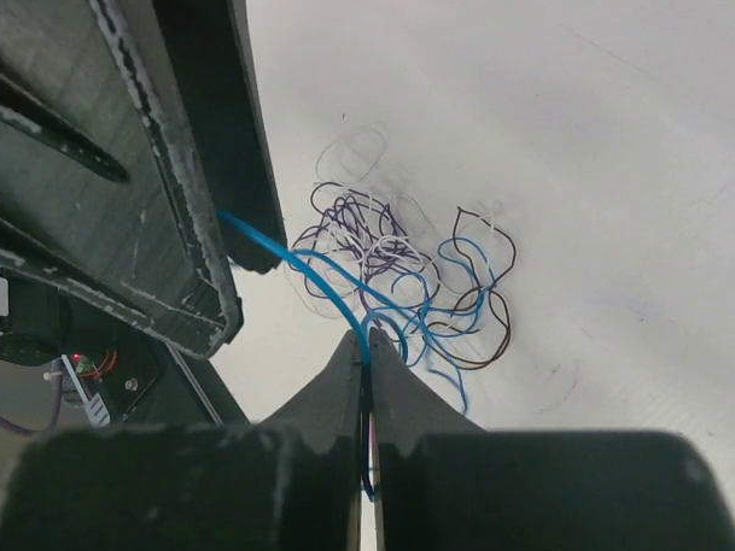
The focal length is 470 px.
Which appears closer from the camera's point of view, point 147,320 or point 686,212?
point 147,320

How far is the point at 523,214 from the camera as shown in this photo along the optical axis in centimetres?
37.4

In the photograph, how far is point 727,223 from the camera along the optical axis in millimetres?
316

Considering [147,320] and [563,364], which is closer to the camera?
[147,320]

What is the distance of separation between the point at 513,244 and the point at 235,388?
290mm

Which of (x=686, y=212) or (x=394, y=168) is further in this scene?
(x=394, y=168)

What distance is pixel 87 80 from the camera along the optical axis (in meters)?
0.074

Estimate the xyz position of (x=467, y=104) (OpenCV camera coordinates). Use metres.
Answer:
(0.088, -0.150, 0.413)

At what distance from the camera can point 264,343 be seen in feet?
1.478

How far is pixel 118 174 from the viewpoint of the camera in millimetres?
80

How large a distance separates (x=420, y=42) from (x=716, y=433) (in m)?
0.395

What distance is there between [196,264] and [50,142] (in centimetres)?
3.0

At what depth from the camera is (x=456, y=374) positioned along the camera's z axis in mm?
371

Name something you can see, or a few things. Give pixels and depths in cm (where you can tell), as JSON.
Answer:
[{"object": "white table", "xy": [611, 169], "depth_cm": 35.3}, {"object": "blue cable", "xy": [307, 268]}]

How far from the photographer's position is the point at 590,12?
38.3cm

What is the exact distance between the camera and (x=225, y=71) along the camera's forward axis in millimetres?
117

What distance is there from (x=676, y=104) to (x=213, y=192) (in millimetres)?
359

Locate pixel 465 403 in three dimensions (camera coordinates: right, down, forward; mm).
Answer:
(76, 100, 364)
